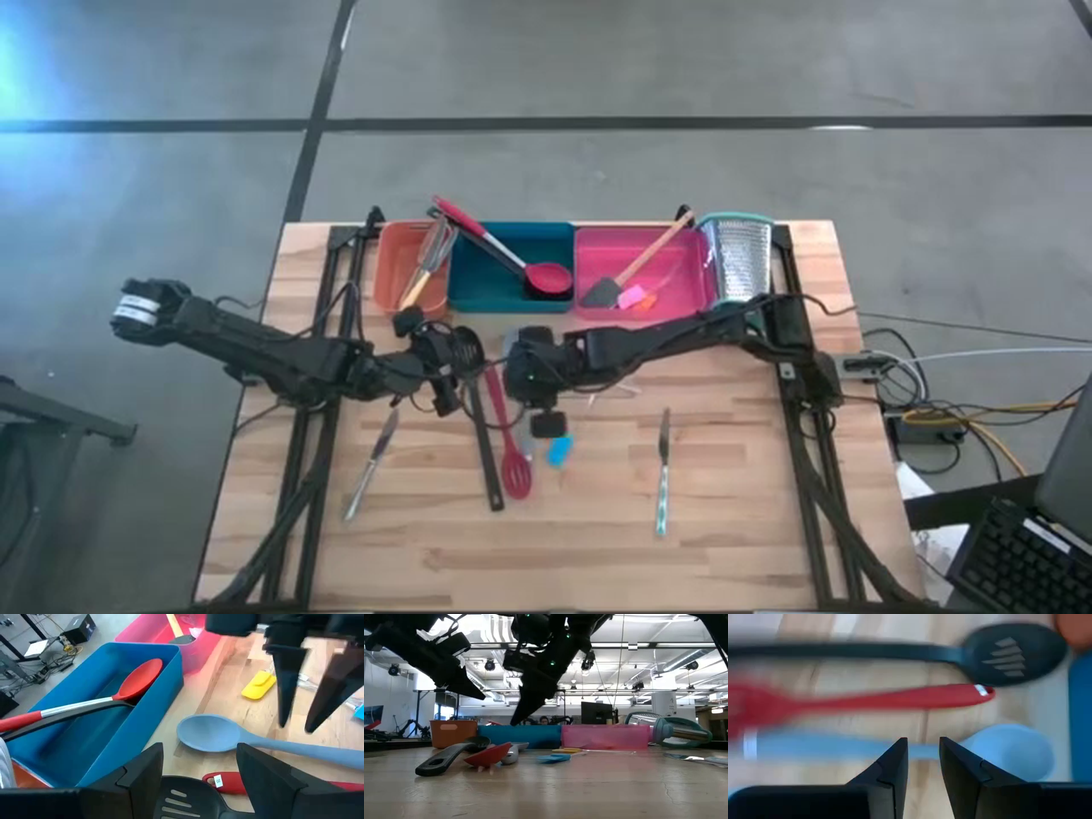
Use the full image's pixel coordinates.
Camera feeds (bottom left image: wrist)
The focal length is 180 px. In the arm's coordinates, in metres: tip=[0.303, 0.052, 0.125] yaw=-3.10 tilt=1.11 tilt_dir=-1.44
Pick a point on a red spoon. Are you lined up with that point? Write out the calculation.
Red spoon: at (139, 676)
Going straight down, the gripper lands at: (214, 809)
Error right in the image: about -0.105 m
Error up in the image: about 0.219 m
Image right, in the arm's axes = (cos(yaw), sin(yaw)) = (cos(-3.10), sin(-3.10)) = (-0.999, -0.042)
Image up, in the arm's axes = (-sin(yaw), cos(yaw)) = (0.042, -0.999)
Move = error right * image right + error up * image up = -0.105 * (-0.999, -0.042) + 0.219 * (0.042, -0.999) = (0.114, -0.214) m
Target = tip + move = (0.303, 0.052) + (0.114, -0.214) = (0.417, -0.162) m
Length of the move = sqrt(0.114^2 + (-0.214)^2) = 0.242 m
Lined up (within 0.02 m)? 0.242 >= 0.02, so no
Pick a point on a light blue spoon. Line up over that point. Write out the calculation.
Light blue spoon: at (210, 732)
Going straight down, the gripper lands at: (214, 809)
Error right in the image: about 0.007 m (as if seen from straight overhead; perspective puts the point's pixel left of the landing spot)
Error up in the image: about 0.093 m
Image right, in the arm's axes = (cos(yaw), sin(yaw)) = (cos(-3.10), sin(-3.10)) = (-0.999, -0.042)
Image up, in the arm's axes = (-sin(yaw), cos(yaw)) = (0.042, -0.999)
Move = error right * image right + error up * image up = 0.007 * (-0.999, -0.042) + 0.093 * (0.042, -0.999) = (-0.003, -0.093) m
Target = tip + move = (0.303, 0.052) + (-0.003, -0.093) = (0.300, -0.041) m
Length of the move = sqrt((-0.003)^2 + (-0.093)^2) = 0.093 m
Already lined up (within 0.02 m)? 0.093 >= 0.02, so no
